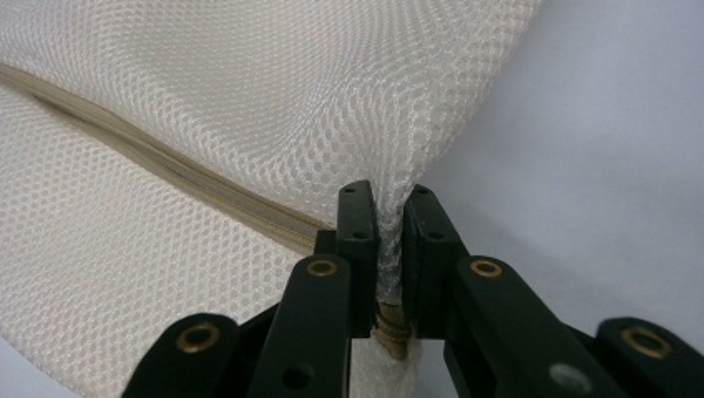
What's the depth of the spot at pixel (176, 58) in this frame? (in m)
0.172 m
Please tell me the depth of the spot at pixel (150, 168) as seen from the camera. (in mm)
167 mm
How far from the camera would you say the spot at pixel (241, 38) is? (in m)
0.179 m
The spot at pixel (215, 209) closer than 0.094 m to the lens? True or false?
False
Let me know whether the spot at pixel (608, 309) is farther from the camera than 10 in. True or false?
False
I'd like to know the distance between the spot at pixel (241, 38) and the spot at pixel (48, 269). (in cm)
13.6 cm
